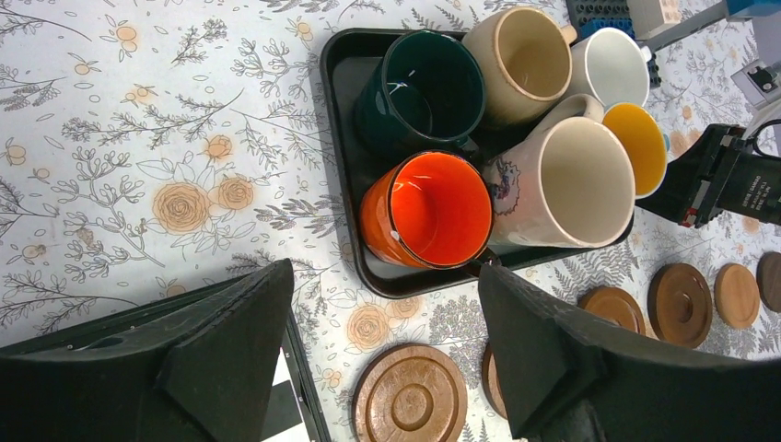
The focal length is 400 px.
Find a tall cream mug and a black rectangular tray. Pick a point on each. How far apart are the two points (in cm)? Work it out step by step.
Tall cream mug: pixel (560, 180), depth ≈ 33.9 cm
Black rectangular tray: pixel (354, 51), depth ≈ 36.5 cm
Gap across the image ≈ 21.7 cm
Depth gap = 36.5 - 33.9 = 2.6 cm
Straight-line distance = √(gap across the image² + depth gap²) = √(21.7² + 2.6²) = 21.9 cm
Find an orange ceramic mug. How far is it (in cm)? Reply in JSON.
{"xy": [426, 214], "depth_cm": 36.5}
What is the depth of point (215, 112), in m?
0.320
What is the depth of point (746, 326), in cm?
54.8
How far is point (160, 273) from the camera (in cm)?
29.5
